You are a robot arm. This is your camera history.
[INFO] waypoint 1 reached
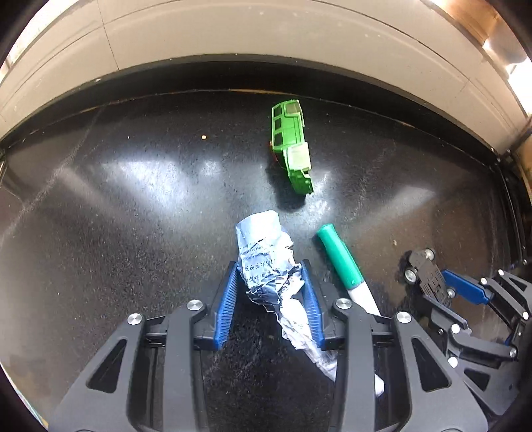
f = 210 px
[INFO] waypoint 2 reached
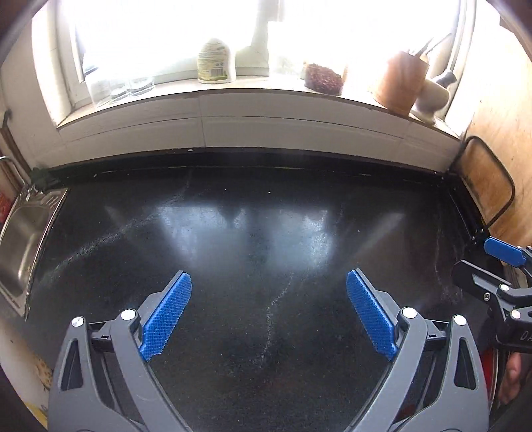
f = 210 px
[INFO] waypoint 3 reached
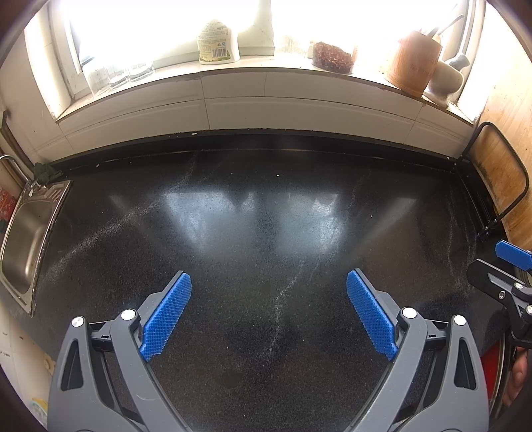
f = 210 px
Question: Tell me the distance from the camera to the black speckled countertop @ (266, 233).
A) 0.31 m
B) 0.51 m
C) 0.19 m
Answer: A

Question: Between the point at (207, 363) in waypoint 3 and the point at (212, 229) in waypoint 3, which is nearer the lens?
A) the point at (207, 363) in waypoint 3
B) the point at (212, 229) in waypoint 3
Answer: A

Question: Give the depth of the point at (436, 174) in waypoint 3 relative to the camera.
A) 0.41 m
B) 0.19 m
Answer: A

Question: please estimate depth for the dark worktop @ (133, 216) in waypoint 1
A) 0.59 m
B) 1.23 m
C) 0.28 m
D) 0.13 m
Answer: D

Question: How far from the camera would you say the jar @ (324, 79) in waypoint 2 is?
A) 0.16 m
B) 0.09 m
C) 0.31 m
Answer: C

